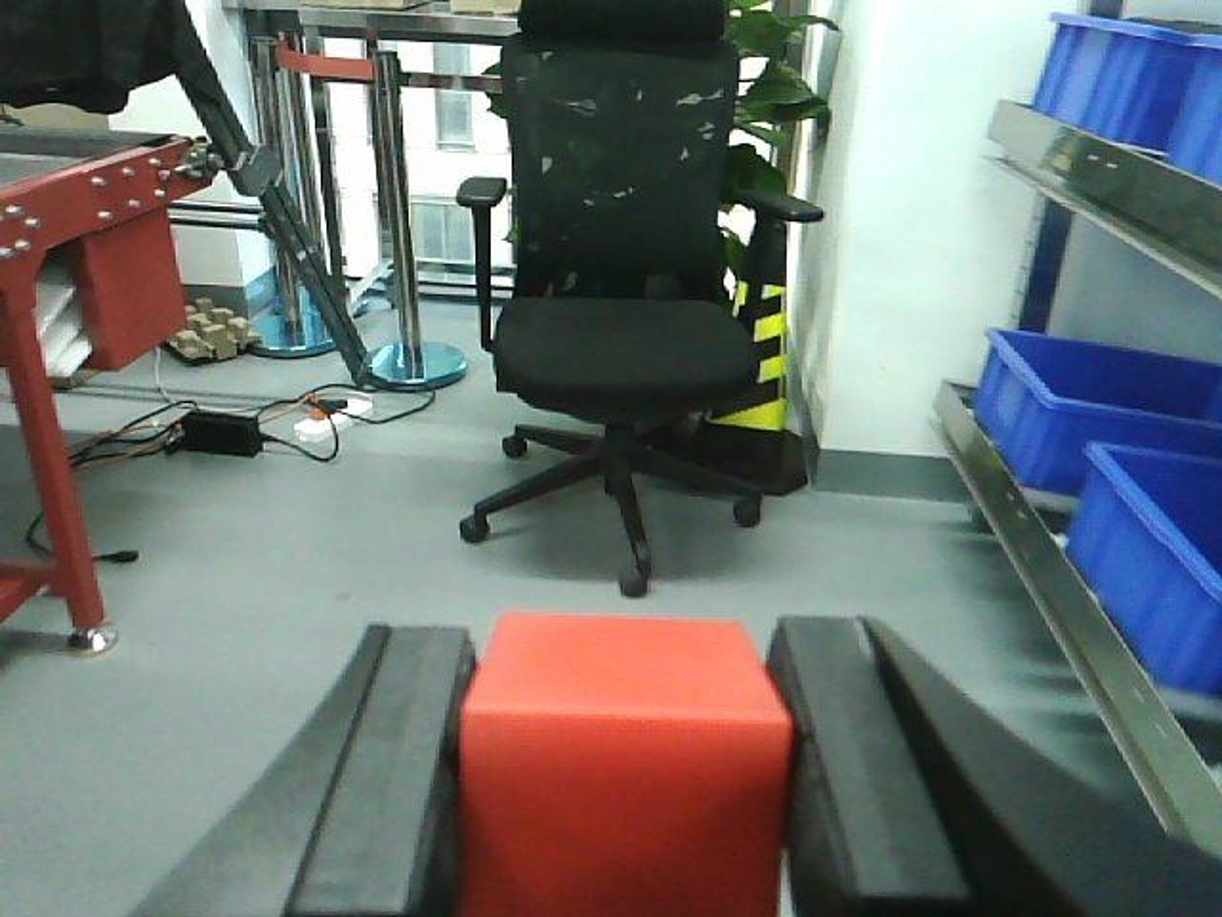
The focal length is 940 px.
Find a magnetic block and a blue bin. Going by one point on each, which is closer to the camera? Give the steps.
Magnetic block: pixel (625, 744), depth ≈ 8.9 cm
Blue bin: pixel (1148, 524), depth ≈ 114.3 cm
Depths: 8.9 < 114.3
Closer: magnetic block
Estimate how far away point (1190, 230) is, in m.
1.060
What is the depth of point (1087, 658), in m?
1.202
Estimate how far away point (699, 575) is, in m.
1.837
